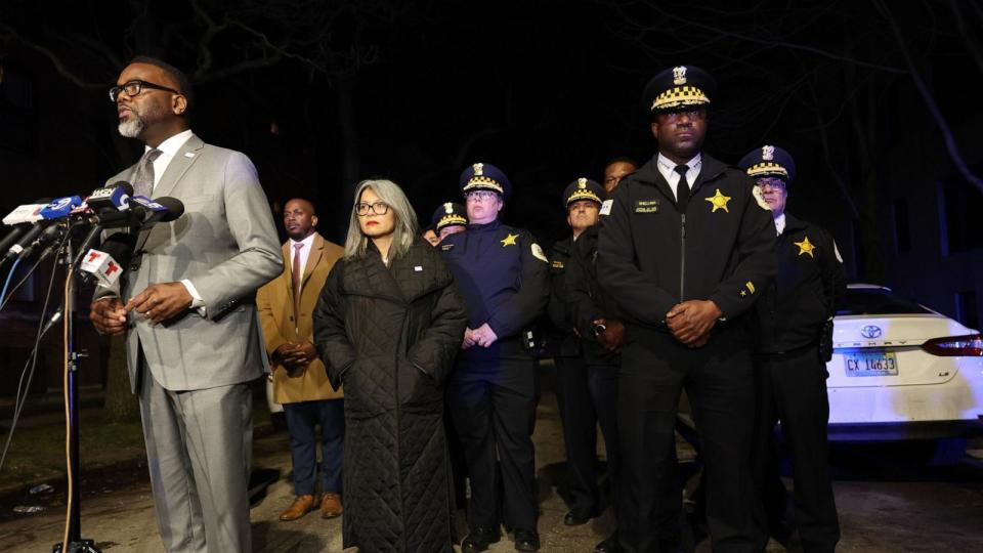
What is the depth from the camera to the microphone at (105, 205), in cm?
276.4
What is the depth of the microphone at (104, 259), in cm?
285.9
